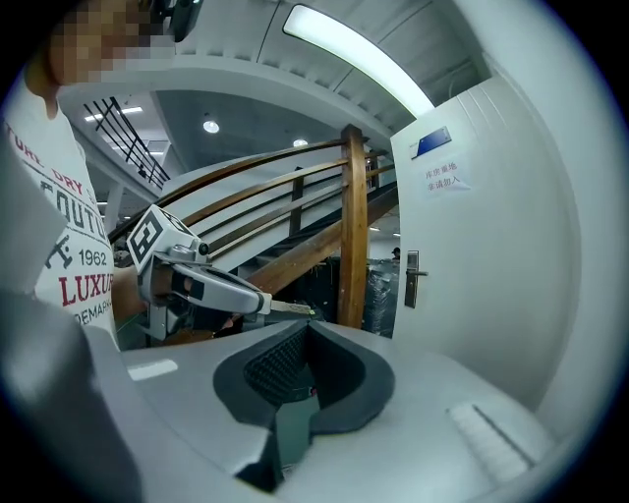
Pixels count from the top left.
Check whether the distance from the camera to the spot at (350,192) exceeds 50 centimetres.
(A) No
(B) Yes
B

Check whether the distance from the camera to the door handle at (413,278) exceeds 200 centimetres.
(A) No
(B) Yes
A

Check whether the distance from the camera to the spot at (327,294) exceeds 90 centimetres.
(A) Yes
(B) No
A

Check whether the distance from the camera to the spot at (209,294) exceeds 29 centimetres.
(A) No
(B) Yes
A

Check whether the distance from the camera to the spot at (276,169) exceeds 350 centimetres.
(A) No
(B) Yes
A

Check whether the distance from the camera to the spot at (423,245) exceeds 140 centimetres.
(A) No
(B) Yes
A

